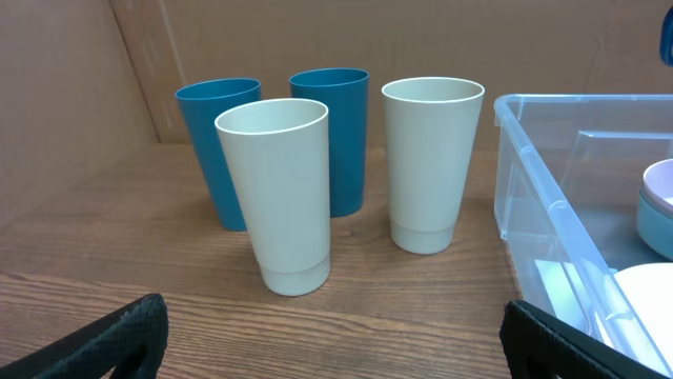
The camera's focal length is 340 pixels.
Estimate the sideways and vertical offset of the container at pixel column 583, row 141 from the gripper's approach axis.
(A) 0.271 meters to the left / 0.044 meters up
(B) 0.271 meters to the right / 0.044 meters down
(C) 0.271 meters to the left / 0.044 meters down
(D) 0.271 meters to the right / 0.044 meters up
(B)
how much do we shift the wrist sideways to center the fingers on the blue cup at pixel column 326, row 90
0.012 meters to the left
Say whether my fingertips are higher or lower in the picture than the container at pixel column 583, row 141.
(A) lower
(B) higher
(A)
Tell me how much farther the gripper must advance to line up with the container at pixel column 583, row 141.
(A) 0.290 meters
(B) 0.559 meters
(A)
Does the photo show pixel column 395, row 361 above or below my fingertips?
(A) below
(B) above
(A)
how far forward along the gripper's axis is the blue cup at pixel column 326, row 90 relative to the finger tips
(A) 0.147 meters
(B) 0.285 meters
(B)
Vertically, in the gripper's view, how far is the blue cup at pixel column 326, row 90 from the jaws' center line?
0.011 meters up
